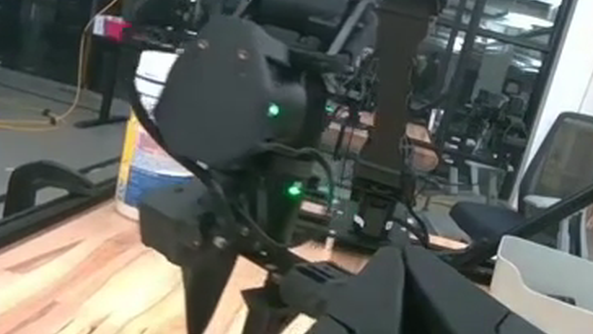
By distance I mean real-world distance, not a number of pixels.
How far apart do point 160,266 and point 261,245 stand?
0.990ft

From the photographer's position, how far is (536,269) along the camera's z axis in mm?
688

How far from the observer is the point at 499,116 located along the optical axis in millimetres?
2620

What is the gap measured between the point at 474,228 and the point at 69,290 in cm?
218.1

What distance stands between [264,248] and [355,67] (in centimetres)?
12.9

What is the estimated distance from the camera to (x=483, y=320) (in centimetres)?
6.9

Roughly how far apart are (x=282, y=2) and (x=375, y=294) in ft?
0.965

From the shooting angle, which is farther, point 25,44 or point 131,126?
point 25,44

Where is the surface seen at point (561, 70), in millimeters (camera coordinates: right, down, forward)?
(2299, -838, 4347)

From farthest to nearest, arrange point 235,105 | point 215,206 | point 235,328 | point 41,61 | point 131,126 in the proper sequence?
point 41,61
point 131,126
point 235,328
point 215,206
point 235,105

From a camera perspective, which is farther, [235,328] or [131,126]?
[131,126]

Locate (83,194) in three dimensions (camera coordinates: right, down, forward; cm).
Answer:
(-27.1, 3.6, 71.4)

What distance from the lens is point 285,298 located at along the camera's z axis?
0.321 m

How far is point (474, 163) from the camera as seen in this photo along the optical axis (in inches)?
112.37

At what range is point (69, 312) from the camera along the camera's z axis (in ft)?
1.561

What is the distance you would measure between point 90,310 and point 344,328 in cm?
46.7

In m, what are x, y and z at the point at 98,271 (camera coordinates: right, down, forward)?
(-0.198, 0.105, 0.558)

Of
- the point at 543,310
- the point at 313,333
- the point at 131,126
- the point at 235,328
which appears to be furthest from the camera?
the point at 131,126

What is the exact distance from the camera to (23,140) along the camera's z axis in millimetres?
4091

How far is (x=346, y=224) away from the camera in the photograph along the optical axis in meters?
0.799

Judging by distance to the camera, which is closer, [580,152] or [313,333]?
[313,333]

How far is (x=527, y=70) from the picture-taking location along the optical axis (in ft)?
14.778

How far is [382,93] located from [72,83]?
16.449 ft
